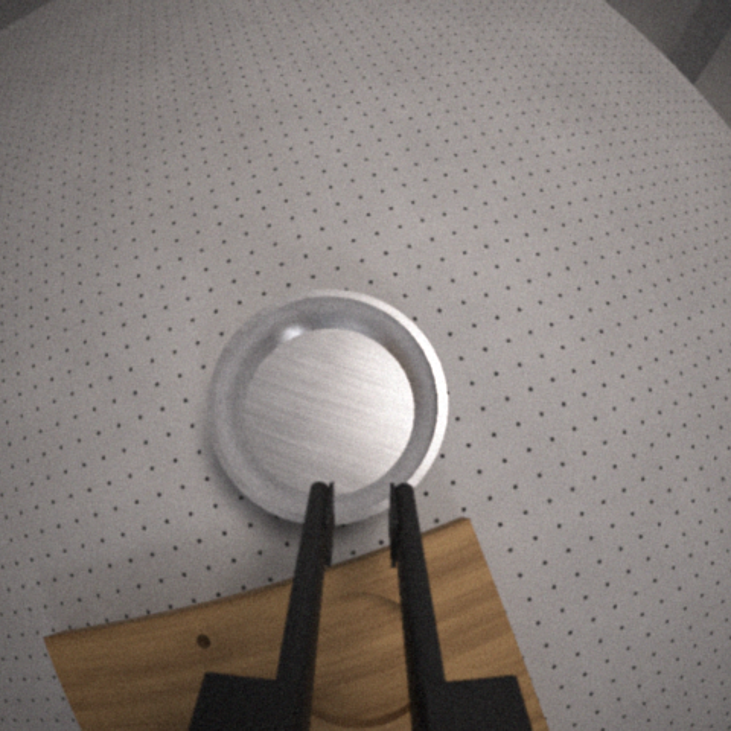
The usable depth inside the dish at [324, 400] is 14 millimeters.
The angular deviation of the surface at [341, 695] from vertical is 90°.
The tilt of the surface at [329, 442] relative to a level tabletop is 0°.
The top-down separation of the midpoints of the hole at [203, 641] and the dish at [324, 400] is 99 millimeters.
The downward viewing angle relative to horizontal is 73°.
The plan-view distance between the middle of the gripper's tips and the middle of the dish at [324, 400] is 38 millimeters.
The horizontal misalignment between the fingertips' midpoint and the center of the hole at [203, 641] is 79 millimeters.
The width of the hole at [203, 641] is 6 millimeters.
